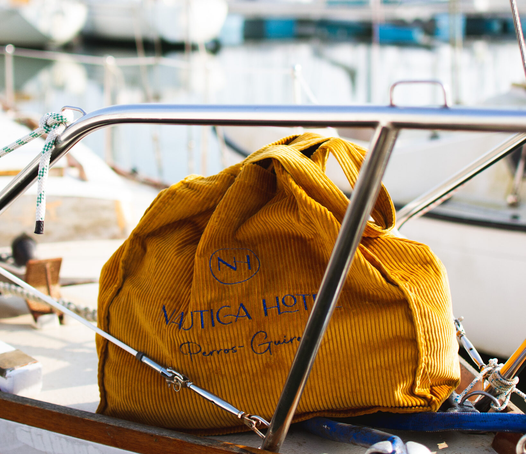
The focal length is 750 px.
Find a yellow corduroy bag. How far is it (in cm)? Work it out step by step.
Pixel: (262, 298)
Endpoints: (99, 298), (449, 298)
Span in the image = 449 - 99 = 350 px
Actual span ≈ 47.4 cm
Distance from the camera = focal length * actual span / span in the image = 750 * 47.4 / 350 = 101.6 cm
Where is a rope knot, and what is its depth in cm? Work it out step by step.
Pixel: (52, 121)
Endpoints: (38, 124), (68, 118)
Span in the image = sqrt((68 - 38)^2 + (124 - 118)^2) = 31 px
Actual span ≈ 4.1 cm
Distance from the camera = focal length * actual span / span in the image = 750 * 4.1 / 31 = 99.2 cm
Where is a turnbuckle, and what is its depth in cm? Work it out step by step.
Pixel: (215, 400)
Endpoints: (165, 373), (266, 428)
Span in the image = sqrt((266 - 165)^2 + (428 - 373)^2) = 115 px
Actual span ≈ 15.4 cm
Distance from the camera = focal length * actual span / span in the image = 750 * 15.4 / 115 = 100.4 cm
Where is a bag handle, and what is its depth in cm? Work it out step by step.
Pixel: (320, 180)
Endpoints: (274, 142), (394, 220)
Span in the image = sqrt((394 - 274)^2 + (220 - 142)^2) = 143 px
Actual span ≈ 18.9 cm
Distance from the camera = focal length * actual span / span in the image = 750 * 18.9 / 143 = 99.1 cm
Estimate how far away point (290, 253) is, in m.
1.024
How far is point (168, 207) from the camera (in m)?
1.075
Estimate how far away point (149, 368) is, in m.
1.065
